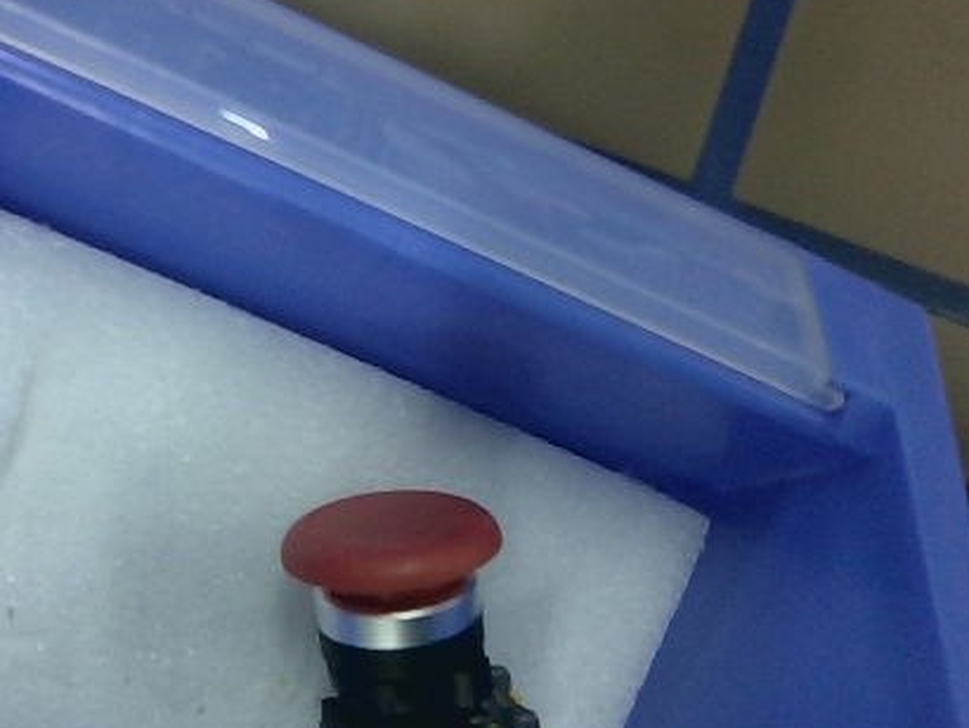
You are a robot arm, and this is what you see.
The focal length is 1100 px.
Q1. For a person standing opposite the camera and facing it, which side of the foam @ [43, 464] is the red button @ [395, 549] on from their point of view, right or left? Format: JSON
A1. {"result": "left"}

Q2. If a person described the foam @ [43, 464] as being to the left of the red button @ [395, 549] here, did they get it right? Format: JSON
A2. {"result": "yes"}

